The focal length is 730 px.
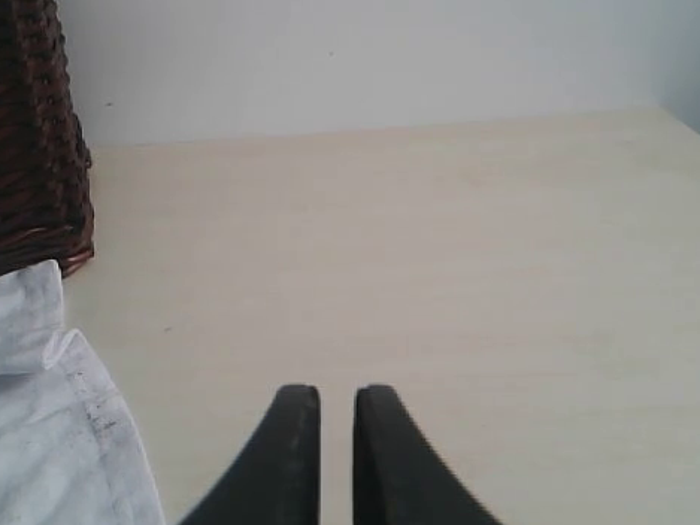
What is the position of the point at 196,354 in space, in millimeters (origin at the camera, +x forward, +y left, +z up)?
(442, 92, -55)

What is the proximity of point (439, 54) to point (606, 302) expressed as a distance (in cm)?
31.5

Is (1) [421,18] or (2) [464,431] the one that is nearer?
(2) [464,431]

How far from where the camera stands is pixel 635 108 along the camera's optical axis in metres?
0.757

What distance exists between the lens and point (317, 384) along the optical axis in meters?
0.421

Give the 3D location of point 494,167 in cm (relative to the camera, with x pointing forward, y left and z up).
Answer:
(65.6, -12.9, 8.5)

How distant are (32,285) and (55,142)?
99mm

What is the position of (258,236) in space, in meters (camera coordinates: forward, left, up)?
(0.560, 0.070, 0.020)

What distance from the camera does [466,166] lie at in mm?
659

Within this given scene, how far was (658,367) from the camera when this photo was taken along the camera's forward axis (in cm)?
43.2

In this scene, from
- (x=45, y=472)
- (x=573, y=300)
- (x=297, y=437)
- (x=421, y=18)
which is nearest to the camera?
(x=297, y=437)

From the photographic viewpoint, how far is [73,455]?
37.1 centimetres

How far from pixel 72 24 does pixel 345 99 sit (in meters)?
0.254

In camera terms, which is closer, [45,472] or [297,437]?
[297,437]

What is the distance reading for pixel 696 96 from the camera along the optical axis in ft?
2.471

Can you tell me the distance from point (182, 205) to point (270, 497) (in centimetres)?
53.9

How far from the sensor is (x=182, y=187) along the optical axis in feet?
2.067

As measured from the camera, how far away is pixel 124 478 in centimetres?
36.0

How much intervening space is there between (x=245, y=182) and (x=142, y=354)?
0.769ft

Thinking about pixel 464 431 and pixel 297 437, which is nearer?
pixel 297 437

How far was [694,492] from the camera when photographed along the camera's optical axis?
0.358m

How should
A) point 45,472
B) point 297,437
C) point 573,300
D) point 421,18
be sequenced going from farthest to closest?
point 421,18, point 573,300, point 45,472, point 297,437

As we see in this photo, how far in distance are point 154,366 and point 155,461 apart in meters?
0.075
